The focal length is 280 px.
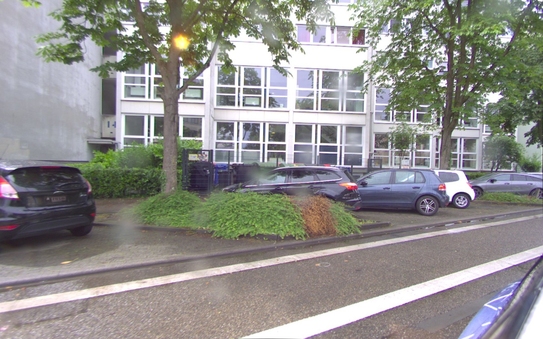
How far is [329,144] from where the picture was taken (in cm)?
1973

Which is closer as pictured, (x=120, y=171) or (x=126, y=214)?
(x=126, y=214)

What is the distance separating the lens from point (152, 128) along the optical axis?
71.3 feet

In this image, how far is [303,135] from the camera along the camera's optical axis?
78.8 feet

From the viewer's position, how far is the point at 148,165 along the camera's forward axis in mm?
11706

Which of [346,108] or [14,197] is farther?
[346,108]

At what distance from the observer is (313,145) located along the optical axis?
64.6ft

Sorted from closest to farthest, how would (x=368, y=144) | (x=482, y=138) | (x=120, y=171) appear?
(x=120, y=171)
(x=368, y=144)
(x=482, y=138)

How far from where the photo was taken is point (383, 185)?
9343mm

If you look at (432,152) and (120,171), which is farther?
(432,152)

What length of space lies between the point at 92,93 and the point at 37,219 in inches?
612

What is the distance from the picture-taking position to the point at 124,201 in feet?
32.3

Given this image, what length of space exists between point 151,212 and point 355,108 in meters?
17.0

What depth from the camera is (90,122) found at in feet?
56.1

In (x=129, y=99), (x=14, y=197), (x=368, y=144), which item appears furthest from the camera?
(x=368, y=144)

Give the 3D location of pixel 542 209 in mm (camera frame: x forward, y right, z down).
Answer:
(10848, 10625, 1621)

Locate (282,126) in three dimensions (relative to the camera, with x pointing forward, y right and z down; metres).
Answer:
(21.61, 1.13, -2.91)

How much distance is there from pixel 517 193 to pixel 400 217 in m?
10.7

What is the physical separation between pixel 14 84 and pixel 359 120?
18.8 metres

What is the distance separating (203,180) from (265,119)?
7492mm

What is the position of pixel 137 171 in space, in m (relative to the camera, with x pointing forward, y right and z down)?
(10.88, -5.06, 0.21)

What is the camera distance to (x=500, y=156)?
89.4 feet

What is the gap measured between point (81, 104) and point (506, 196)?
22.4 metres
